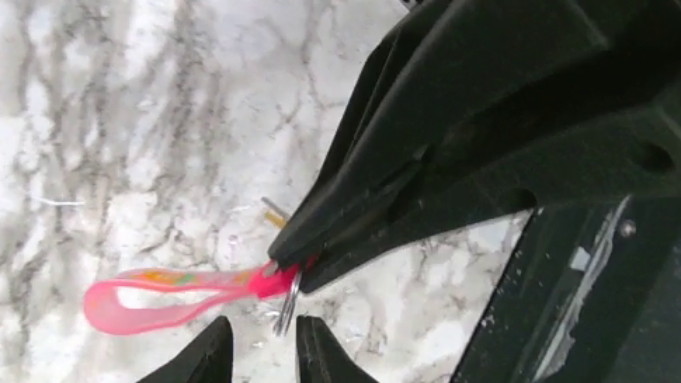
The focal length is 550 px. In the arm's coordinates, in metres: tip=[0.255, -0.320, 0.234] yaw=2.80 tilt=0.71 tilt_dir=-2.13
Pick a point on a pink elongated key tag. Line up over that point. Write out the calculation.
Pink elongated key tag: at (278, 281)
Going straight down, the gripper lands at: (247, 292)
Offset right in the image ≈ 0.008 m
Offset up in the image ≈ 0.006 m
Image right, in the arm's axes = (cos(yaw), sin(yaw)) = (cos(2.80), sin(2.80)) = (-0.942, 0.335)
Image up, in the arm's axes = (-sin(yaw), cos(yaw)) = (-0.335, -0.942)
Move = offset right * image right + offset up * image up = 0.008 * (-0.942, 0.335) + 0.006 * (-0.335, -0.942) = (-0.010, -0.003) m
New position = tip + move = (0.255, -0.320) + (-0.010, -0.003) = (0.245, -0.323) m
Distance to move = sqrt((-0.010)^2 + (-0.003)^2) = 0.010 m
Already lined up (within 0.02 m)? 0.010 < 0.02, so yes
